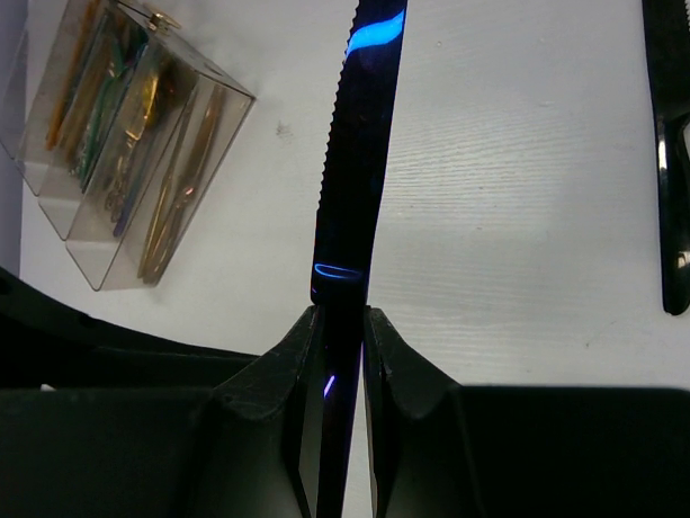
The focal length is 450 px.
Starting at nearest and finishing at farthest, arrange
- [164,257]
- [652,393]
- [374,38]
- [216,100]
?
[652,393] → [374,38] → [216,100] → [164,257]

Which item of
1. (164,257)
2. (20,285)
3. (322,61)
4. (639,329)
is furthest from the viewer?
(164,257)

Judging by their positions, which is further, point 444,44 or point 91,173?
point 91,173

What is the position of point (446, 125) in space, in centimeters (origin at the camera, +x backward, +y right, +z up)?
(-29.2, 6.7, 8.8)

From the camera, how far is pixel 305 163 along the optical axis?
1.163 ft

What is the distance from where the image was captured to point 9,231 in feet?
2.10

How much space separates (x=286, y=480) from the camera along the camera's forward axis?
6.2 centimetres

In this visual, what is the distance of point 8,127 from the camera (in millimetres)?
637

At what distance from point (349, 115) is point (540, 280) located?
179mm

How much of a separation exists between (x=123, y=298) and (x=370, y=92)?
44.5 centimetres

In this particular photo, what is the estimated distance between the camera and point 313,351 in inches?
4.01

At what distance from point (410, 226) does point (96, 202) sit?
400 millimetres

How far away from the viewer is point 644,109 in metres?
0.23

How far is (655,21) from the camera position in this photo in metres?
0.23

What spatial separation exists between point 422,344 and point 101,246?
1.187 ft

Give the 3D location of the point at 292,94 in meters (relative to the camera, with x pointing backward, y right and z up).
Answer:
(-0.363, -0.044, 0.136)

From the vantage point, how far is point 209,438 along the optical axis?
3.9 cm

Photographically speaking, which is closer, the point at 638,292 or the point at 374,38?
the point at 374,38

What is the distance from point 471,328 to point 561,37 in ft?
0.59

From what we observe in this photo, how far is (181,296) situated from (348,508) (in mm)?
243

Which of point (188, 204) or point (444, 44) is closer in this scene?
point (444, 44)

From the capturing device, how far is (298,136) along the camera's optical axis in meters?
0.36

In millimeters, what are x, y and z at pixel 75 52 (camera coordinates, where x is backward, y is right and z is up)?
(-544, -336, 258)
